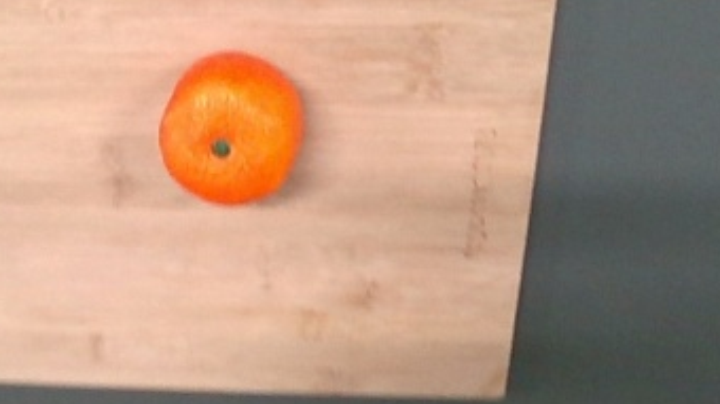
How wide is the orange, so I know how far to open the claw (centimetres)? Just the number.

6.1

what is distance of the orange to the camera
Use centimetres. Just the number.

35.9

